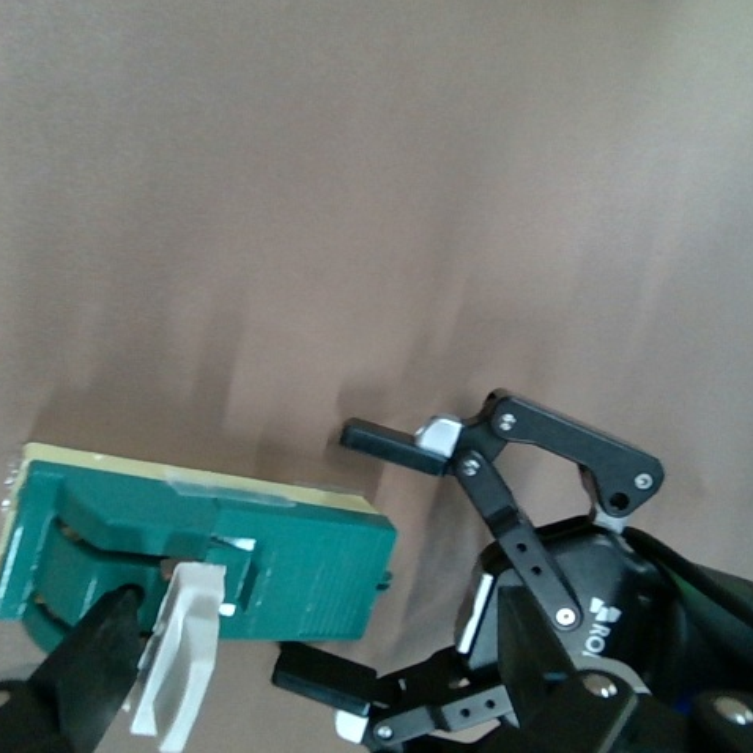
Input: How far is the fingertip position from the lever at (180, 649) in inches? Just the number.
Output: 1.6
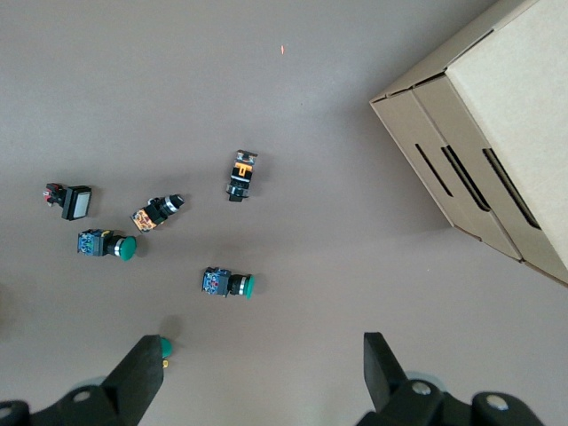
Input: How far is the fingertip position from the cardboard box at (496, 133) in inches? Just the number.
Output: 9.6
